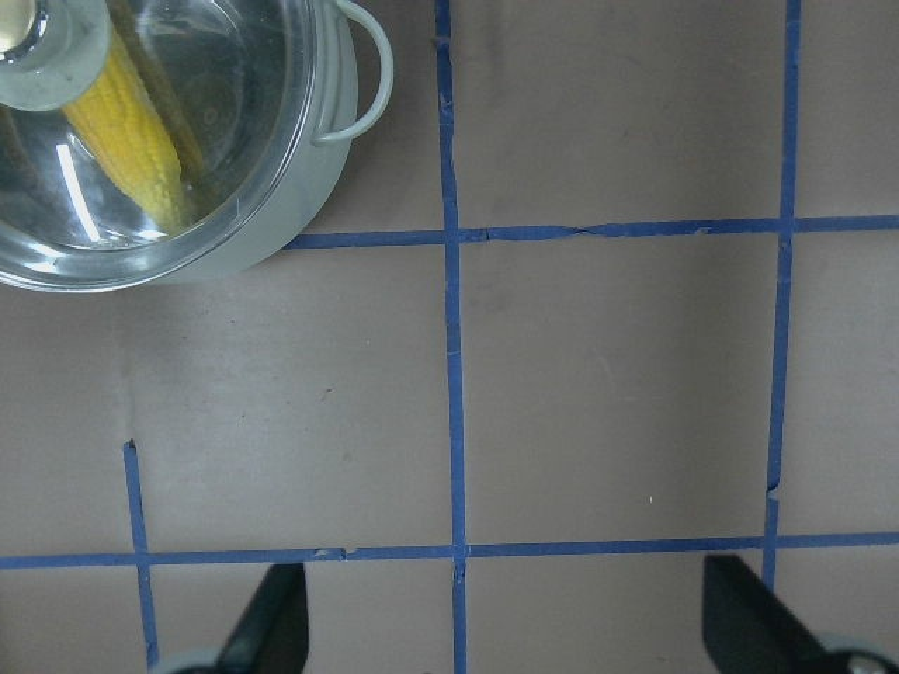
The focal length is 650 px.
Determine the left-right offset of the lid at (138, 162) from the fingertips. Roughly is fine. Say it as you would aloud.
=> Nineteen centimetres to the left.
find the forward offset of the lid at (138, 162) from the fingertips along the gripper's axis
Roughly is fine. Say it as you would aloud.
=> Twenty-three centimetres.
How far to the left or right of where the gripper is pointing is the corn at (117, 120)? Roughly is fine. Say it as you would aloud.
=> Twenty centimetres to the left.
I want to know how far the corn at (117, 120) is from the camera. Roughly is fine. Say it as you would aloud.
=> Thirty-seven centimetres.
